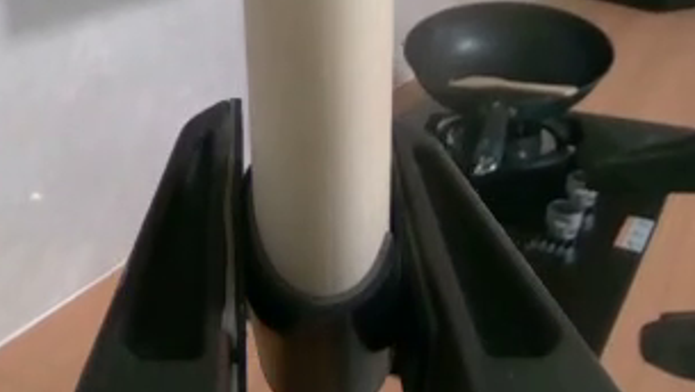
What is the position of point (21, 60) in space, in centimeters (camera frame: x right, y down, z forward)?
(-31.9, -13.4, 69.0)

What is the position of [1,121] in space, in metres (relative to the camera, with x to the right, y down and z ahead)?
(-0.338, -0.073, 0.687)

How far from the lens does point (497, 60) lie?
1135 mm

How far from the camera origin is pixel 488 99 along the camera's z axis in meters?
0.96

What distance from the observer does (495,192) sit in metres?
0.89

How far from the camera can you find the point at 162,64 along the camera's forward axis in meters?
0.86

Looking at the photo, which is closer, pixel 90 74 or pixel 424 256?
pixel 424 256

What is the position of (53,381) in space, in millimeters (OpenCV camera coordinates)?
(-278, 176, 676)

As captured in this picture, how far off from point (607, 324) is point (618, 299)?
4.4 cm

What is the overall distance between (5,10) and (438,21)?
25.93 inches

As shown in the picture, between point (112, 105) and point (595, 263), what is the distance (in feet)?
1.76

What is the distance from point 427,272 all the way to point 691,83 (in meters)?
1.26

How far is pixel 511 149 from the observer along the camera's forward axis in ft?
3.05

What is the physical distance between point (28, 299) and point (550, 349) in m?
0.80

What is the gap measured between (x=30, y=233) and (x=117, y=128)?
6.11 inches

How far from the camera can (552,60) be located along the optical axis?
3.613ft

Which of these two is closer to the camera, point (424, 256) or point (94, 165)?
point (424, 256)

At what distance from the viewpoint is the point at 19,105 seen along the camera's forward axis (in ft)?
2.31

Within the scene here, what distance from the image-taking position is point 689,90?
1.19m

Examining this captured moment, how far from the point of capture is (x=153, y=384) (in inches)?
2.93
